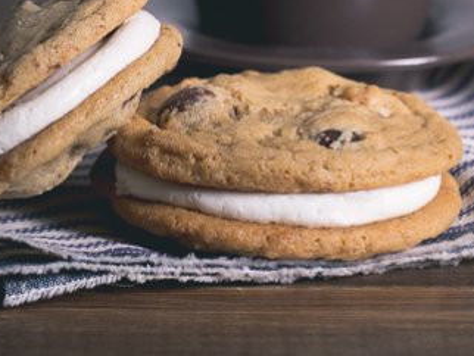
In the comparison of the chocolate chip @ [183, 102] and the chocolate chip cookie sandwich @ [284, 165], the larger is the chocolate chip cookie sandwich.
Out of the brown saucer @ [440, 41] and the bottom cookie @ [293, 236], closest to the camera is the bottom cookie.
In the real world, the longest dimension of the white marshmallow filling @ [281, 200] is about 2.8 inches.
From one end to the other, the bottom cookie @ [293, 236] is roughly 3.0 inches.
